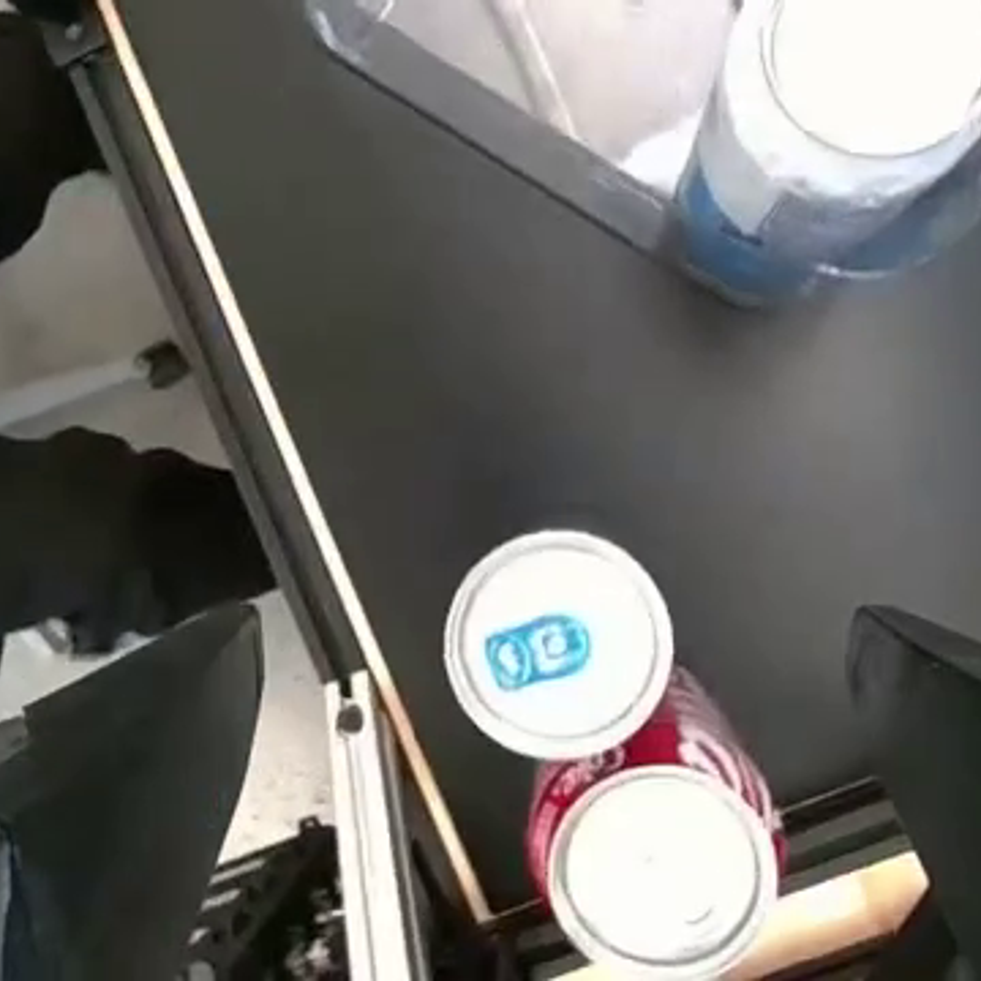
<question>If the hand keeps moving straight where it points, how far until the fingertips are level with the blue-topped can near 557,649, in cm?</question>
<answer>7.5 centimeters</answer>
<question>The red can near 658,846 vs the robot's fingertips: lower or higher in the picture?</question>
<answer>Lower</answer>
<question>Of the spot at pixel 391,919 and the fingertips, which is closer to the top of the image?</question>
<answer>The fingertips</answer>
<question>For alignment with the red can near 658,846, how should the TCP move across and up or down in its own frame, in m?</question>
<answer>Right by 0.033 meters, down by 0.095 meters</answer>
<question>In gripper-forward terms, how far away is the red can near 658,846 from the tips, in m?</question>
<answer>0.069 meters</answer>
